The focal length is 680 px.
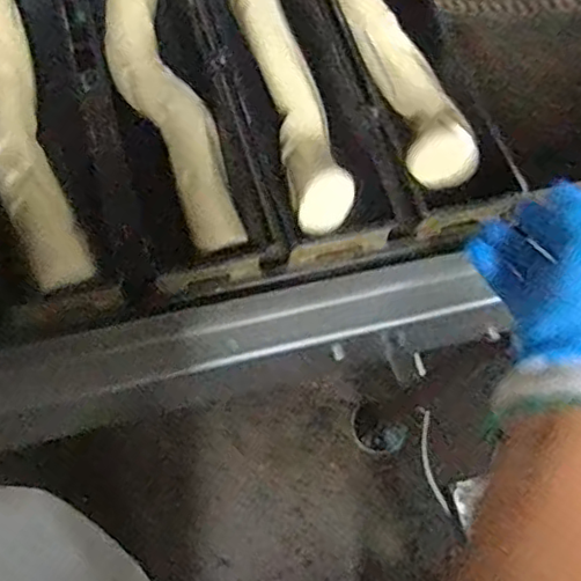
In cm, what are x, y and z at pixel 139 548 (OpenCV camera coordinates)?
(-30.2, 50.4, 132.8)

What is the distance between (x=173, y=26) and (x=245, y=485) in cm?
95.4

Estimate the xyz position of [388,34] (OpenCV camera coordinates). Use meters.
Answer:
(0.087, -0.237, 0.638)

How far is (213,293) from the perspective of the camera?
54.2cm

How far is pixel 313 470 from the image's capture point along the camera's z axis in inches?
54.44

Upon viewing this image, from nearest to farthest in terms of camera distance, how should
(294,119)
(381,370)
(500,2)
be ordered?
(294,119)
(500,2)
(381,370)

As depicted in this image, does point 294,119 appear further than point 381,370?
No

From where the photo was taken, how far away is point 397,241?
0.583 metres

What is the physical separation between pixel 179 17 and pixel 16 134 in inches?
8.84

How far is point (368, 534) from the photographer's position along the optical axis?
1327 millimetres

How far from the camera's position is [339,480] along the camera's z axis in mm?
1370

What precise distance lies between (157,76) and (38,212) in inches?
6.28

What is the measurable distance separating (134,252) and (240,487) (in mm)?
945

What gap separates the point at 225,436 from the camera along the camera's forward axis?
1.399m

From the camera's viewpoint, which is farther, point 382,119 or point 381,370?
point 381,370

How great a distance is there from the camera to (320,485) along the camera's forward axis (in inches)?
54.02

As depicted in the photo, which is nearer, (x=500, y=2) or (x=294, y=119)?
(x=294, y=119)

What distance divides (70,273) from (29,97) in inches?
7.01

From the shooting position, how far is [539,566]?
1.073 ft

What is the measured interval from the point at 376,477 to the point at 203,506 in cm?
34.4

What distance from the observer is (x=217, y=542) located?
52.42 inches

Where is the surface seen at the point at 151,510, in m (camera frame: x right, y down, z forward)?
(-0.284, 0.439, 1.350)

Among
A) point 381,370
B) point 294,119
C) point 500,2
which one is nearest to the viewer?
point 294,119
